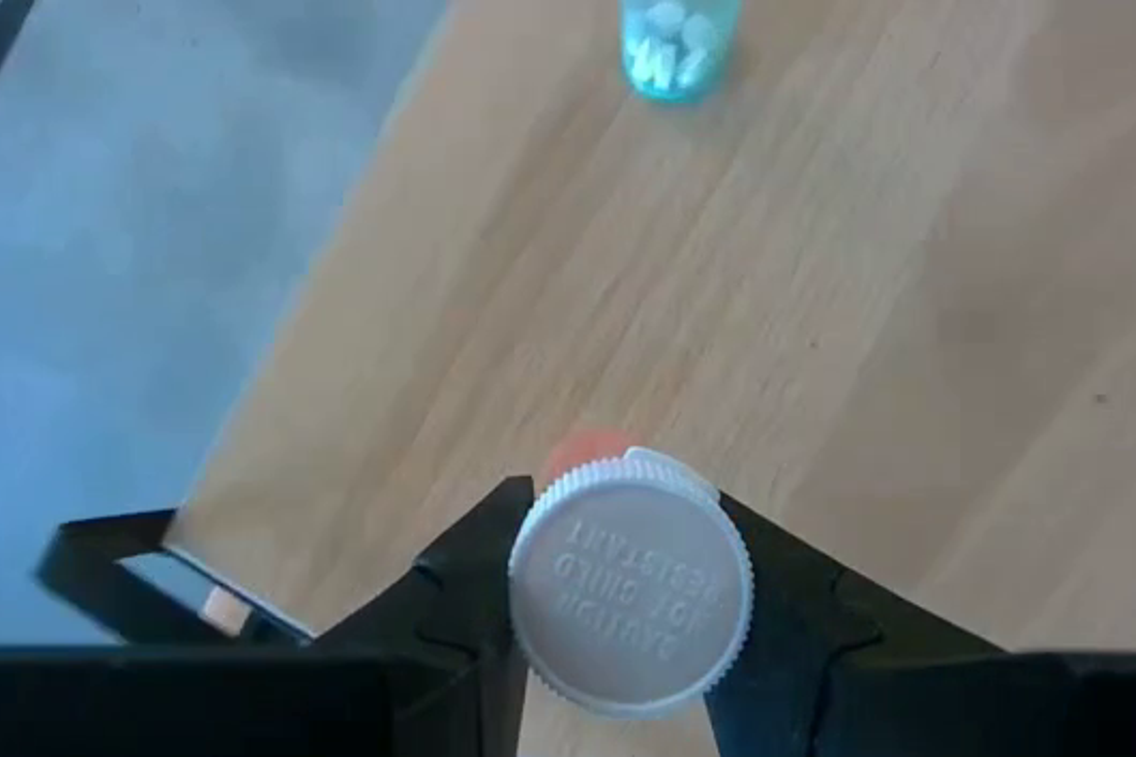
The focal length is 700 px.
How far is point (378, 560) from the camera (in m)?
0.147
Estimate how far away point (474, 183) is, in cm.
14.9
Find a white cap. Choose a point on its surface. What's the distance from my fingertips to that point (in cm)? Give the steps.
Where the fingertips would meet: at (617, 513), depth ~ 11.0 cm
White cap: at (631, 575), depth ~ 7.0 cm
Forward = object depth - fingertip depth = 7.0 - 11.0 = -4.0 cm
Right of the fingertips ~ -0.2 cm
Down from the fingertips ~ 0.0 cm
Total distance = sqrt(forward**2 + right**2 + down**2) = sqrt((-4.0)**2 + (-0.2)**2 + 0.0**2) = 4.0 cm
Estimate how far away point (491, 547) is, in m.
0.079
